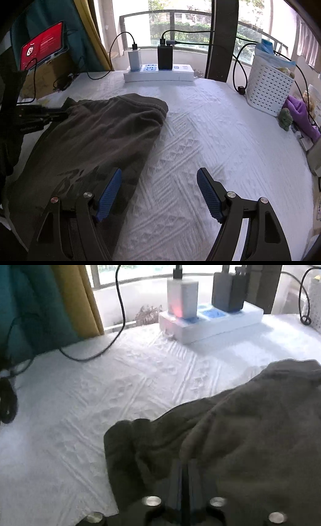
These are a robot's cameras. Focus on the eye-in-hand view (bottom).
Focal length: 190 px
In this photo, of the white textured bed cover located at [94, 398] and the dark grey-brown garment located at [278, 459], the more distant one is the white textured bed cover.
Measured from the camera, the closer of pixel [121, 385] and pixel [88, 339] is pixel [121, 385].
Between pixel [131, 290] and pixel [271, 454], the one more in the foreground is pixel [271, 454].
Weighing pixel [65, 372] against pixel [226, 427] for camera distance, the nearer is pixel [226, 427].
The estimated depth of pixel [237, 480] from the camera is 111 mm.
